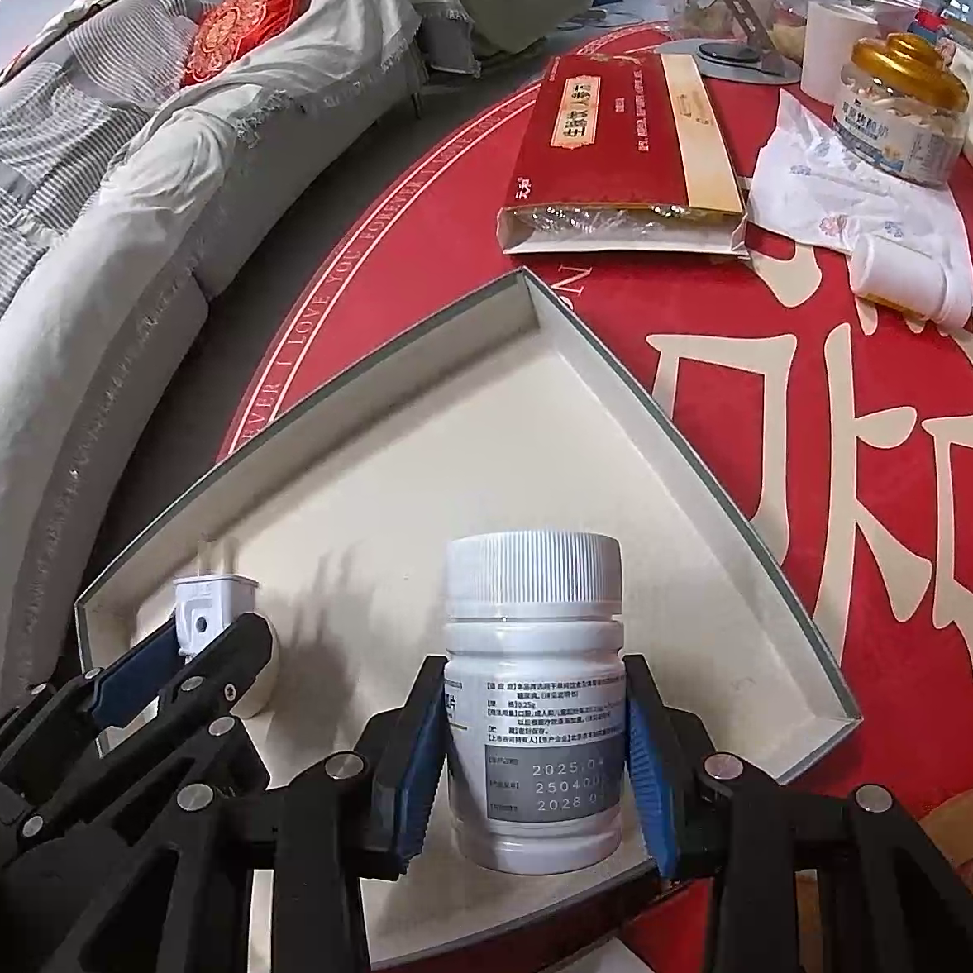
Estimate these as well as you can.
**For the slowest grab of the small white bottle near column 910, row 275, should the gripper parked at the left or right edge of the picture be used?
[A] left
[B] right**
[A] left

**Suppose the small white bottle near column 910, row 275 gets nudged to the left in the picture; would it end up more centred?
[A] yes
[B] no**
[A] yes

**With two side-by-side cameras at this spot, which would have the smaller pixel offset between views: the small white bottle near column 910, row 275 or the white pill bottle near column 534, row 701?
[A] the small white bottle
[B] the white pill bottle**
[A] the small white bottle

